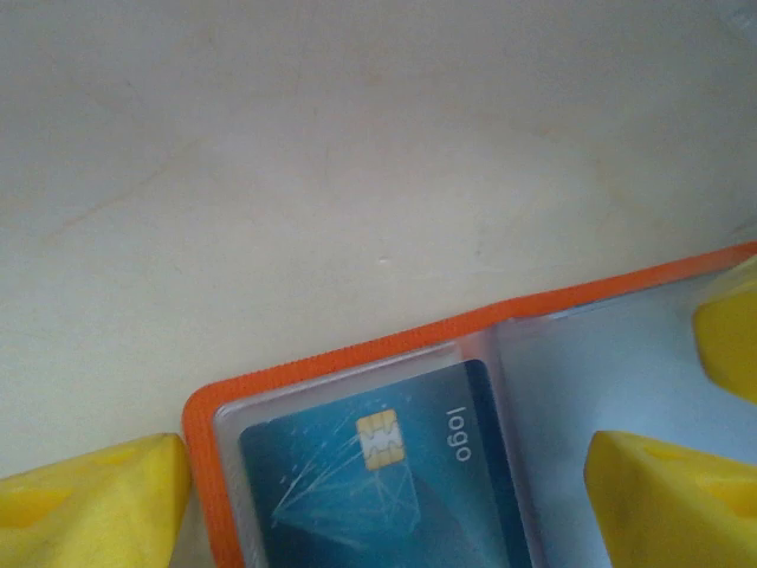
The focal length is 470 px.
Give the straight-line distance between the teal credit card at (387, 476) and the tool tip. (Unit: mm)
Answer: 7 mm
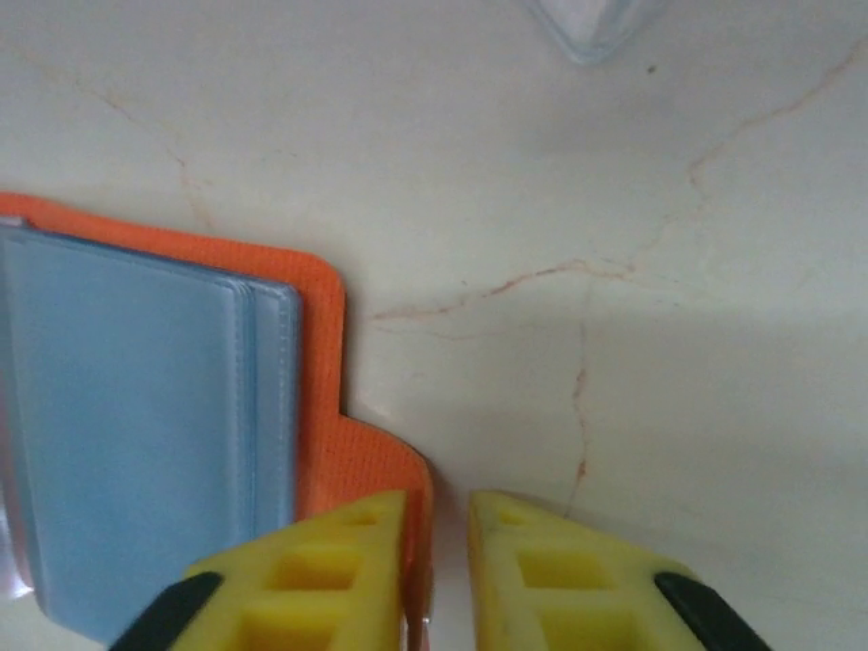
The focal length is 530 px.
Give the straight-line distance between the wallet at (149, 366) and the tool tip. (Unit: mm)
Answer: 60 mm
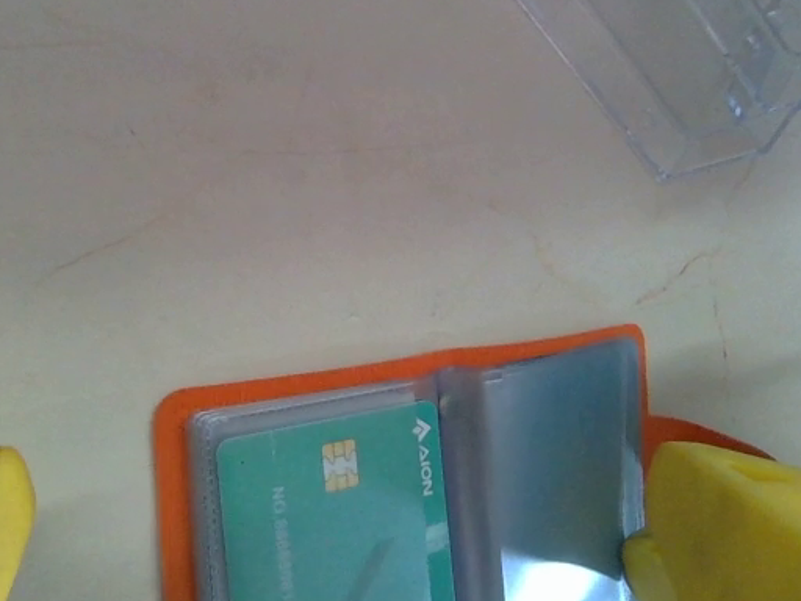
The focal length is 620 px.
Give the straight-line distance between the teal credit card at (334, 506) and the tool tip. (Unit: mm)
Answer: 51 mm
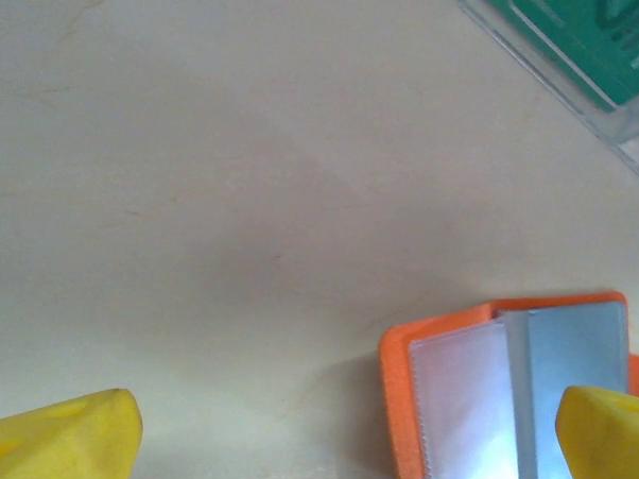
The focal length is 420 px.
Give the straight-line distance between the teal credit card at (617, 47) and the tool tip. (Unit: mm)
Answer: 182 mm
